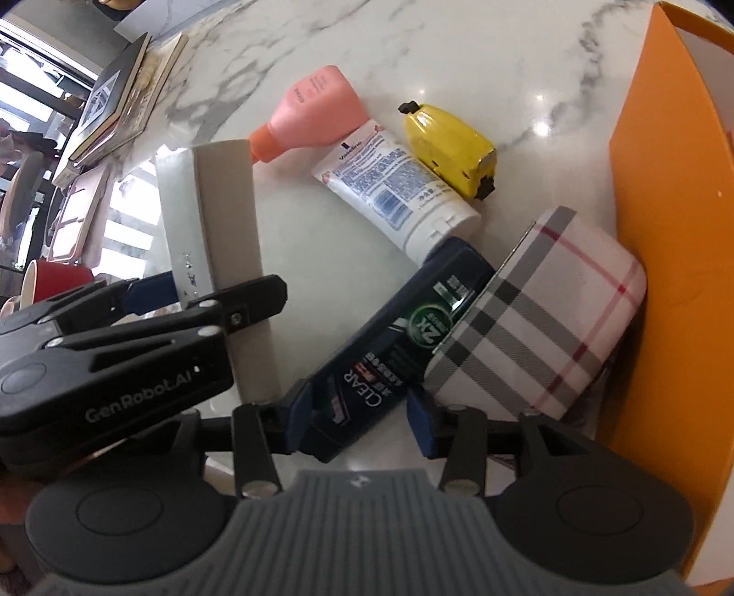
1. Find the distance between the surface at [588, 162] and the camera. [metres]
approximately 0.164 metres
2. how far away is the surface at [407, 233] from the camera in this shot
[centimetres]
approximately 17.1 centimetres
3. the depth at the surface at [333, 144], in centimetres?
approximately 22.6 centimetres
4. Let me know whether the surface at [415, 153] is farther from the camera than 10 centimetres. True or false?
true
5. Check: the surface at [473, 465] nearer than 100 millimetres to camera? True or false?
true
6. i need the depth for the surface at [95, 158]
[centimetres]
approximately 37.3 centimetres
